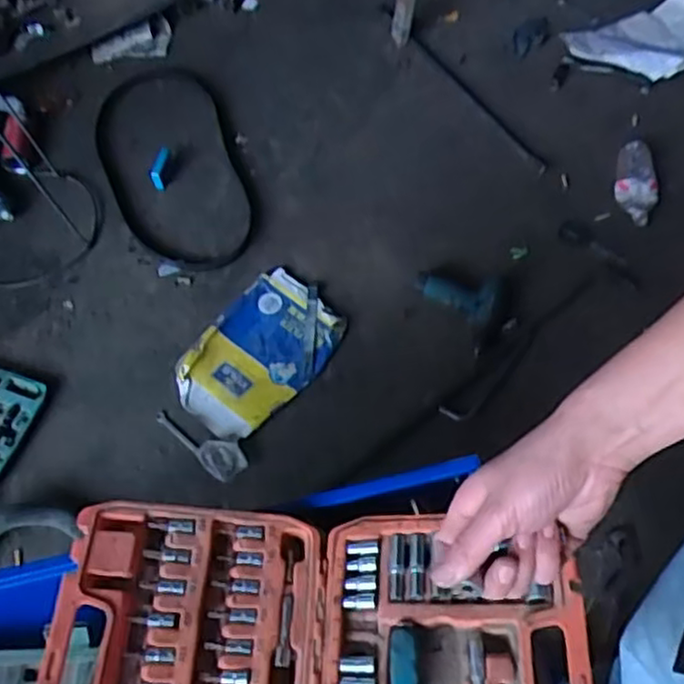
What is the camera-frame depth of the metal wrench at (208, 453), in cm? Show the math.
Edge pixels: (161, 410), (231, 480)
Actual span across the line of sight: about 18.3 cm
Span in pixels = sqrt((231 - 161)^2 + (480 - 410)^2) = 99 px
Focal length: about 720 px
Depth = focal length * actual span / span in pixels = 720 * 18.3 / 99 = 133.1 cm
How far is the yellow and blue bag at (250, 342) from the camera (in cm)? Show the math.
Edge pixels: (190, 414), (315, 289)
Actual span across the line of sight: about 36.0 cm
Span in pixels = sqrt((315 - 190)^2 + (414 - 289)^2) = 177 px
Depth = focal length * actual span / span in pixels = 720 * 36.0 / 177 = 146.4 cm
